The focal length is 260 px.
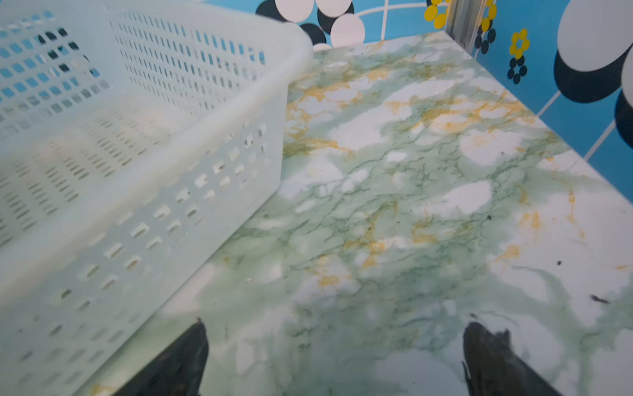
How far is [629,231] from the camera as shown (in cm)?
17.1

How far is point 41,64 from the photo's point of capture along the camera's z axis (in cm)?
28.8

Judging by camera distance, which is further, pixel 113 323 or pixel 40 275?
pixel 113 323

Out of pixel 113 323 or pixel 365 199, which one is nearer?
pixel 113 323

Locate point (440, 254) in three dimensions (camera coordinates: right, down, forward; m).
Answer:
(0.085, 0.035, 0.177)

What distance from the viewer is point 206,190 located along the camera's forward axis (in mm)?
140

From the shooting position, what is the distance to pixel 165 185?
10.0 cm

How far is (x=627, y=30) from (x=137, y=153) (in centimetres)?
47.6

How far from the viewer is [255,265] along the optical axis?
0.597 feet

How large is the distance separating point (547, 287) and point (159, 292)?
0.23 m

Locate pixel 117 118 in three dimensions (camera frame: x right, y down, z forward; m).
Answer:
(-0.232, -0.088, 0.316)

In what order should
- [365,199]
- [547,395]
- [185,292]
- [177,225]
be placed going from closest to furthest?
1. [547,395]
2. [177,225]
3. [185,292]
4. [365,199]

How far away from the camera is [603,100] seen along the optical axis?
244 mm

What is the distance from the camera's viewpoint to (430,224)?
0.19m

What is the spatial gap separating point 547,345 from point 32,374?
0.24 metres

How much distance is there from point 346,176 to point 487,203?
11.1 cm

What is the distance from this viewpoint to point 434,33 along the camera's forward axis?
39.2 cm

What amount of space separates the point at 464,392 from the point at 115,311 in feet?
0.58

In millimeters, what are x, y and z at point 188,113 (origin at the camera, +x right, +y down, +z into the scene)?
(-139, -88, 292)

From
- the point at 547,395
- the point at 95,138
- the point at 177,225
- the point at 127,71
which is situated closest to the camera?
the point at 547,395

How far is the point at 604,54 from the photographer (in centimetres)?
23.7

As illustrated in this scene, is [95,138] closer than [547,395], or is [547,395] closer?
[547,395]

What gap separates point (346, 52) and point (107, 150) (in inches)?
12.52
